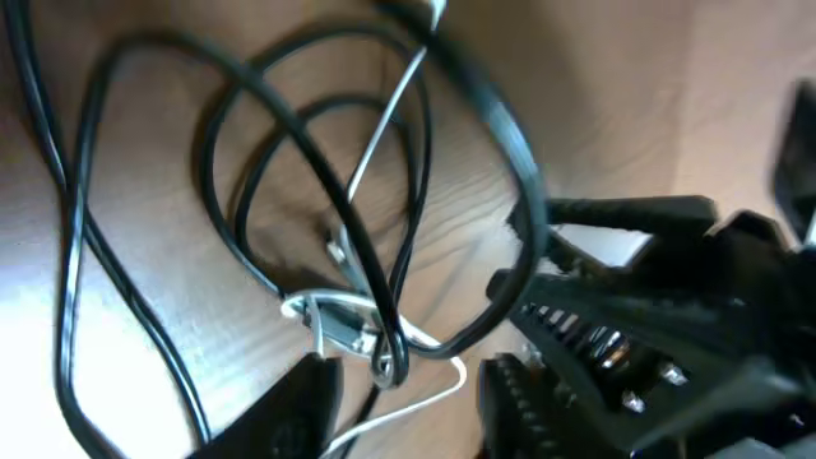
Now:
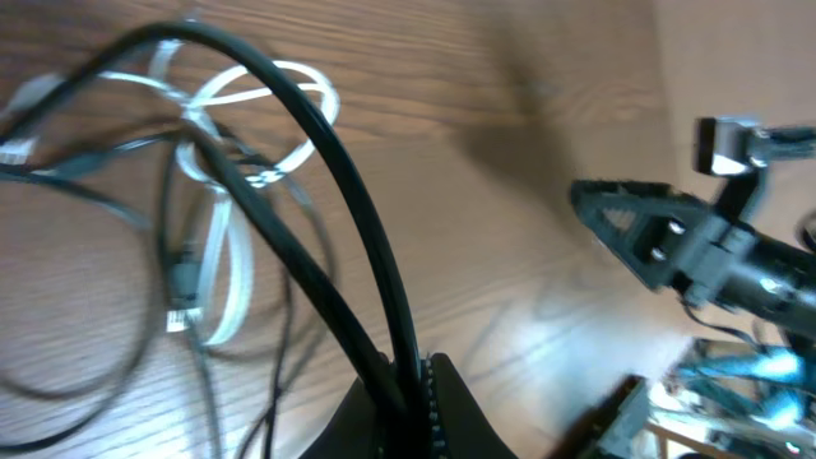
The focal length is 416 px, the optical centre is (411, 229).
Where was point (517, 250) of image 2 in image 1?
[497, 162]
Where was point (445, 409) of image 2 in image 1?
on the gripper
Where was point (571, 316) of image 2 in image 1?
hidden
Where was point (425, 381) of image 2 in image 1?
on the gripper
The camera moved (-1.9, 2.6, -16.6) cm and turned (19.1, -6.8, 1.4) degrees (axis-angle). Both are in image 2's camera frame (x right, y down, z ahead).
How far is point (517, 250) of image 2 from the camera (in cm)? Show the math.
Same point in image 1: (497, 162)
Lens distortion: small
With the camera's turn undone = (497, 162) rotated by (-19.1, 6.8, -1.4) degrees = (551, 299)
Parallax in y = 299 - 250 = 49 px
Pixels from centre = 299 - 229 = 70 px
Depth = (focal length · move down - pixels from centre · move ahead) / parallax = (416 · 2.6 - 70 · (-16.6)) / 49 = (1081.6 - (-1162)) / 49 = 2243.6 / 49 = 45.8 cm
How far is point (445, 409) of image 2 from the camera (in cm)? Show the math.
Same point in image 1: it moves with the camera, so can't triangulate
Depth by eye ≈ 6.7 cm
